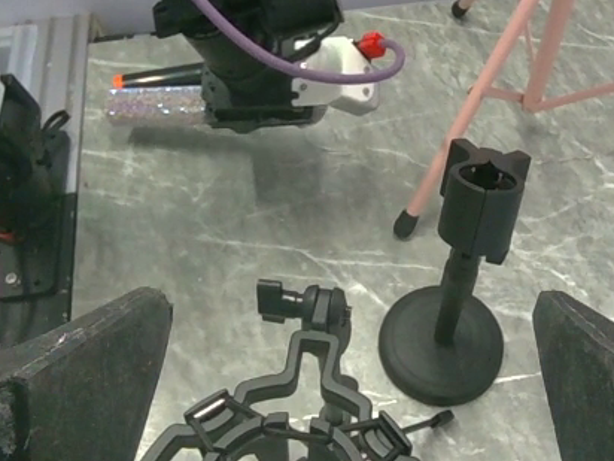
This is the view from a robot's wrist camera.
Q1. distance from camera to the spot at pixel (188, 396)? (in mm) Format: JSON
A1. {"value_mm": 565}

Q2. Judging by depth only, is the spot at pixel (462, 427) nearer to the viewer than the spot at pixel (458, 263)? Format: JSON
A2. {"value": false}

Q3. How much distance separates the camera from the spot at pixel (90, 214)? (in mm) Format: JSON
A3. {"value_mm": 678}

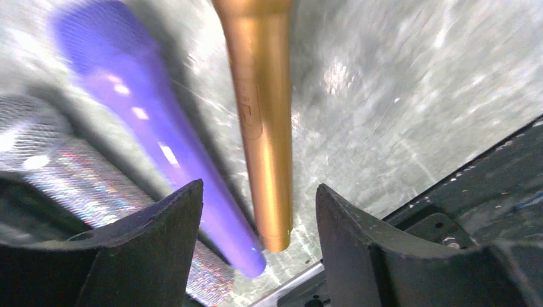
Q4. distance from camera to the worktop located at (397, 96)? (in mm) Format: JSON
A4. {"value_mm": 187}

Q5. Judging by depth only, is the gold microphone located at (262, 96) nearer to the viewer than the spot at pixel (198, 121)? Format: JSON
A5. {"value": true}

Q6. How much distance separates the camera from the purple microphone located at (147, 128)? (in mm) Format: JSON
A6. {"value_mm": 167}

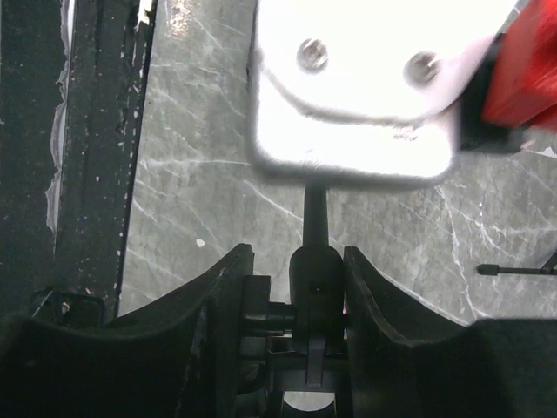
Q7. distance from camera to the spot at pixel (73, 67)? (in mm) Format: JSON
A7. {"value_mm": 352}

Q8. Judging by depth only, is the black joint located at (316, 287) nearer to the viewer than the spot at pixel (492, 192)? Format: JSON
A8. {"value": true}

Q9. How much distance separates the camera from the spot at pixel (458, 212)? (in mm) Format: JSON
A9. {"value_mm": 400}

